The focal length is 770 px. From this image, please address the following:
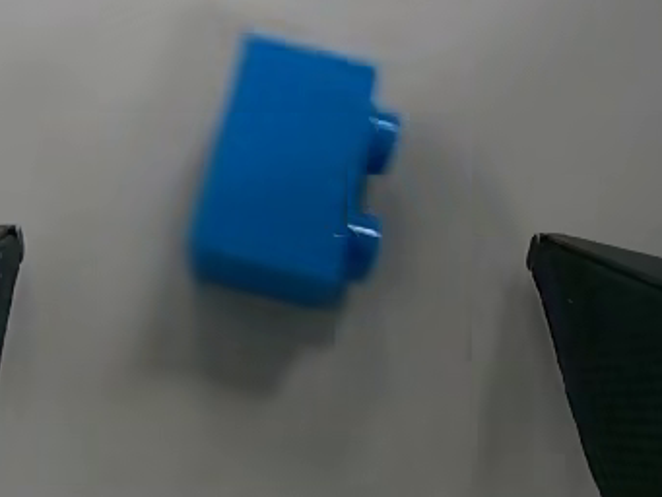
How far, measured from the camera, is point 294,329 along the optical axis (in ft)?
0.372

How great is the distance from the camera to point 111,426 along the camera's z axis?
106mm

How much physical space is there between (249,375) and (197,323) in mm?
11

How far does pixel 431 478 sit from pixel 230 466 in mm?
27

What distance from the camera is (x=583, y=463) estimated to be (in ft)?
0.356

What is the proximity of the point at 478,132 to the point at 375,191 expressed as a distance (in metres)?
0.019

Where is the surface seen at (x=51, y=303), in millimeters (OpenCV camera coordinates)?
(-42, 8, 111)

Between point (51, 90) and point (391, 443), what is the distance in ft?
0.255

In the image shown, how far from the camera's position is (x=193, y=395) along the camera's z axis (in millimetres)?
109

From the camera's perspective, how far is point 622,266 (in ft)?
0.289

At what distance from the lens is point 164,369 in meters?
0.110

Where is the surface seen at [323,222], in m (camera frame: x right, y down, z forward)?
(-0.001, -0.004, 0.103)

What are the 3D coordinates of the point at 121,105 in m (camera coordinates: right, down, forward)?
(-0.035, -0.024, 0.122)

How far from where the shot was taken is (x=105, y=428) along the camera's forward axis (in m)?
0.106

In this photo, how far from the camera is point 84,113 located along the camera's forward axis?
4.78 inches

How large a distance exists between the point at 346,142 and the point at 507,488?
0.168ft

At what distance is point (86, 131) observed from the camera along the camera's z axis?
12.0cm

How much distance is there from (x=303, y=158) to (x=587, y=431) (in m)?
0.048
